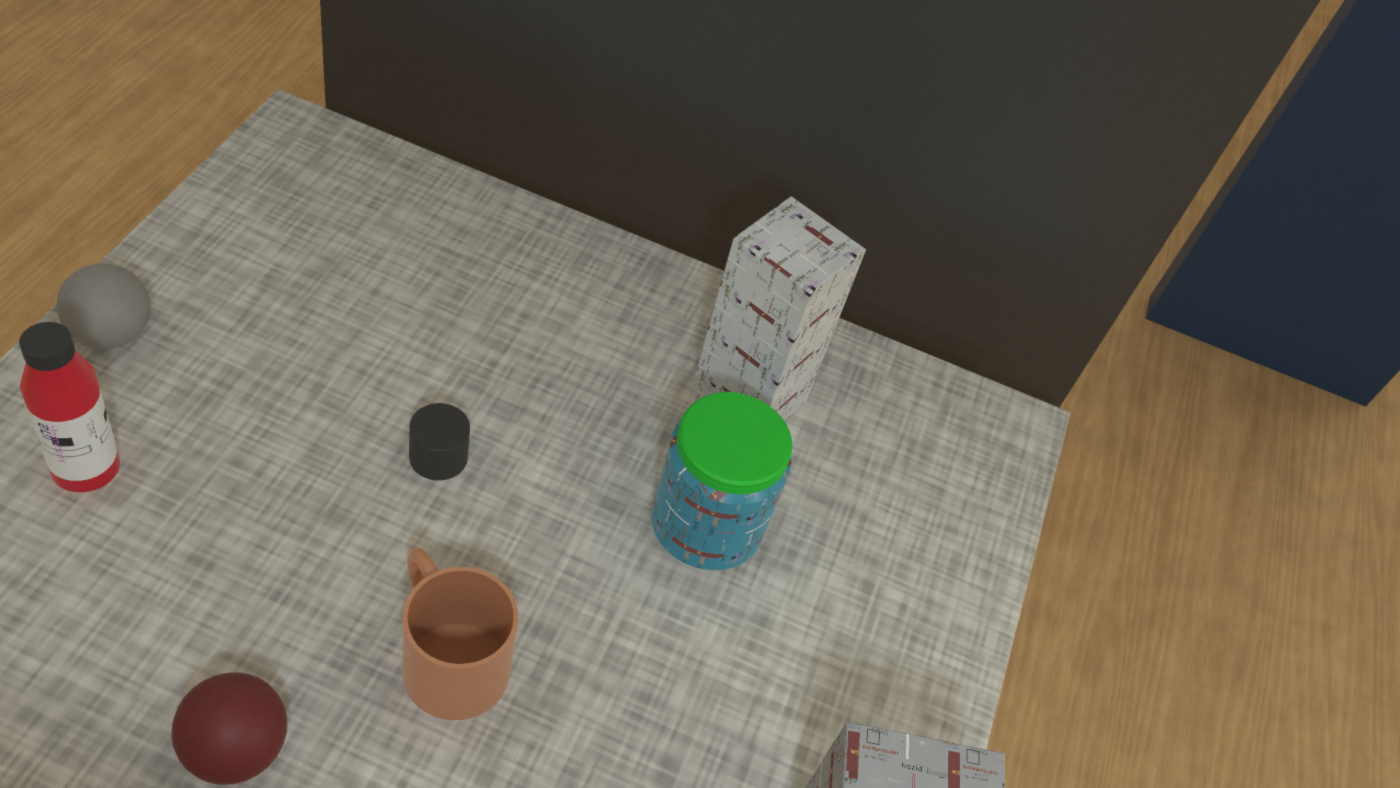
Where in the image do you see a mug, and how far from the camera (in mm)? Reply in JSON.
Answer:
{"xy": [456, 634], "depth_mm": 898}

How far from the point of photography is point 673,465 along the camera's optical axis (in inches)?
35.79

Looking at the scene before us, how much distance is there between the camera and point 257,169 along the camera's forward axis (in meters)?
1.141

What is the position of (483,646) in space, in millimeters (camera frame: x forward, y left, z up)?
(896, 148, -173)

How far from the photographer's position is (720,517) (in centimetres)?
90.9

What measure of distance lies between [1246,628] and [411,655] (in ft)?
4.578

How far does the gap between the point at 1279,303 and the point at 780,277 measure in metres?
1.436

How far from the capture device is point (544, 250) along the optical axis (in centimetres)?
114.2

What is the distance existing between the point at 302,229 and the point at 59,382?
1.018ft

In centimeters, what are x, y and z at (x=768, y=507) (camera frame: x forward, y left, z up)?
(92.0, -4.8, -8.0)

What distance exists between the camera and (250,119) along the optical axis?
1.177 metres

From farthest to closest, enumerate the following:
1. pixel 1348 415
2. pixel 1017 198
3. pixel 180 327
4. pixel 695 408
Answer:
pixel 1348 415 → pixel 1017 198 → pixel 180 327 → pixel 695 408

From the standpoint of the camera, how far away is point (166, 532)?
91.0 cm

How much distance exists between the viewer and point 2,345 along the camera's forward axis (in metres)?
1.754

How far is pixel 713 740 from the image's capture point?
34.95 inches

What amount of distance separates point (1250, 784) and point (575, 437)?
1.139m

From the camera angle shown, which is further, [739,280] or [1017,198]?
[1017,198]

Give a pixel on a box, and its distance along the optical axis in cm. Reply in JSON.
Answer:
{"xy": [777, 308], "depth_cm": 94.3}

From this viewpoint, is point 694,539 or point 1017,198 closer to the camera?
point 694,539
